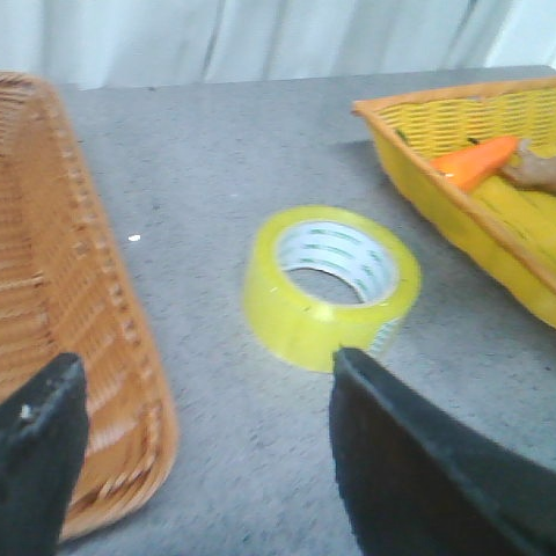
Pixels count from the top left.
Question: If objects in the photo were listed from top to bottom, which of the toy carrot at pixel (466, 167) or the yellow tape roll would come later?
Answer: the yellow tape roll

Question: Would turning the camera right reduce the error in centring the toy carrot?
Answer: yes

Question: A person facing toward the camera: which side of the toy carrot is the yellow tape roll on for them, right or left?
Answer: right

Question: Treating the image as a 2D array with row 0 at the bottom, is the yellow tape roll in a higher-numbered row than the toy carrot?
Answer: no

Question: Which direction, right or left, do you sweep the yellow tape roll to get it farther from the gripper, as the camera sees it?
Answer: right

